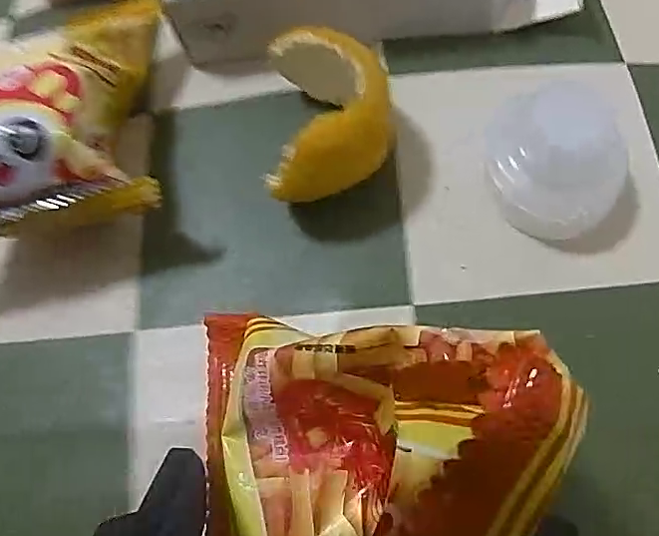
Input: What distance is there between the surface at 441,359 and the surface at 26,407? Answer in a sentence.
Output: The straight-line distance between the surface at 441,359 and the surface at 26,407 is 14.1 centimeters.
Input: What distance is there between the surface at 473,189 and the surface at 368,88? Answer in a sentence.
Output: The straight-line distance between the surface at 473,189 and the surface at 368,88 is 4.4 centimeters.
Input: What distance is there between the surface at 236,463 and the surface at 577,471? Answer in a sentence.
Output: The straight-line distance between the surface at 236,463 and the surface at 577,471 is 9.1 centimeters.
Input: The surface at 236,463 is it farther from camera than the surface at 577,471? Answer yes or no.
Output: no
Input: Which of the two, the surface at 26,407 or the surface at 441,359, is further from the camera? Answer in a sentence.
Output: Of the pair the surface at 26,407 and the surface at 441,359, the one farther out is the surface at 26,407.
